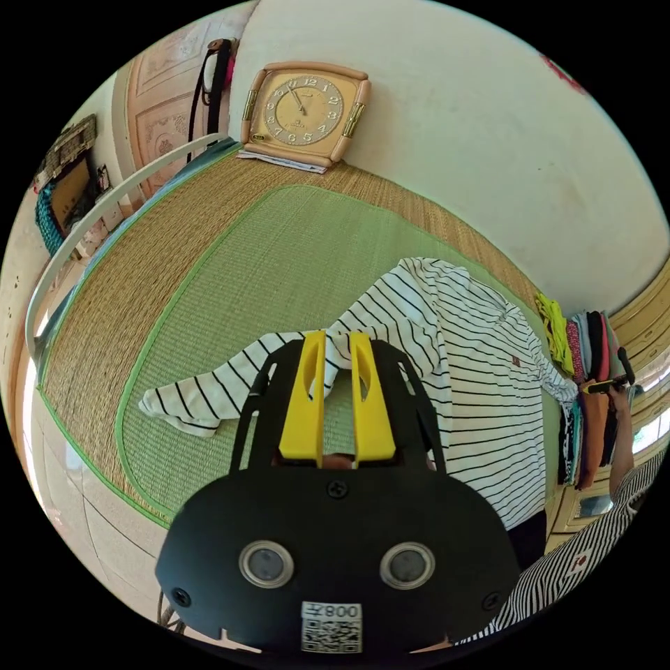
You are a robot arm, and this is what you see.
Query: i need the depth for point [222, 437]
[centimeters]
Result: It's roughly 22.3 cm from the lens.
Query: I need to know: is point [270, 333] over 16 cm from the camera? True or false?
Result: true
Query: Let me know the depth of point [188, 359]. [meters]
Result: I'd estimate 0.247 m.
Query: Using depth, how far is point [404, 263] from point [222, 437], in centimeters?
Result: 48.0 cm
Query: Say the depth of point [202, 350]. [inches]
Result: It's roughly 10.2 in from the lens.
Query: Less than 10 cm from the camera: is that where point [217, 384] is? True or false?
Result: false
